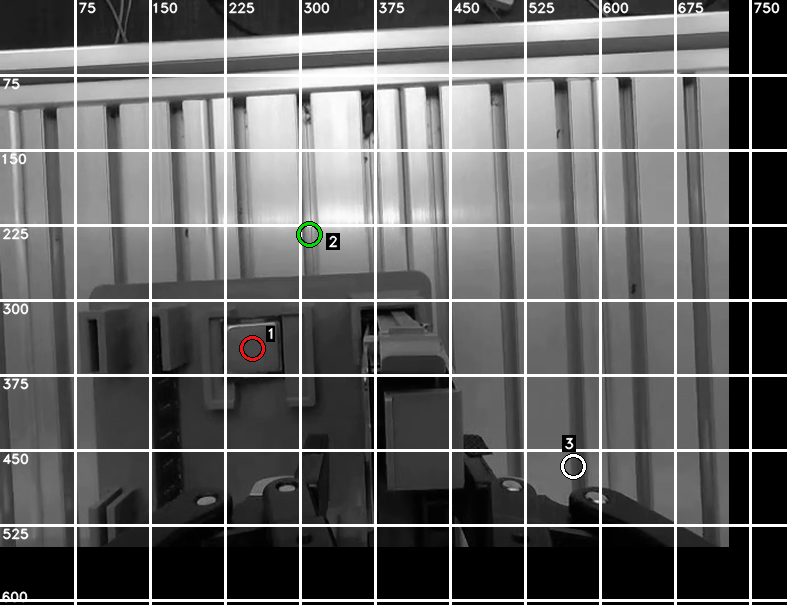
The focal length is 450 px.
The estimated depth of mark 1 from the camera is 0.262 metres.
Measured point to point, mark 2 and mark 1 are 0.077 metres apart.
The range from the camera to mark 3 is 0.279 metres.
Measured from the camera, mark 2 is 0.282 metres away.
